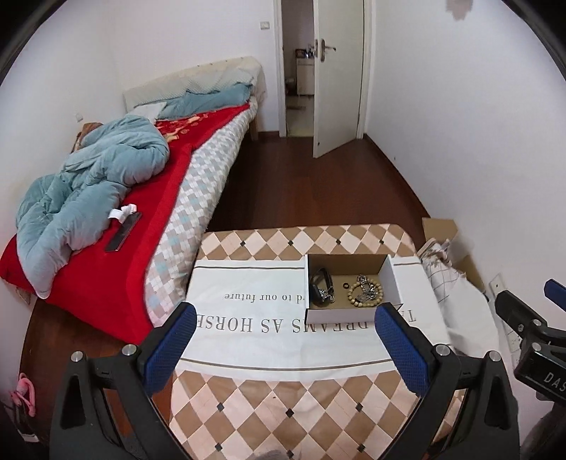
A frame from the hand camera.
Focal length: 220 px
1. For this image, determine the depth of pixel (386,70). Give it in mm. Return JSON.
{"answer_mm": 1297}
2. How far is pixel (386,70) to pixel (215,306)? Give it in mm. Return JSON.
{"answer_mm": 2105}
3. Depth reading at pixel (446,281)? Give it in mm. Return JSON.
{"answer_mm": 697}
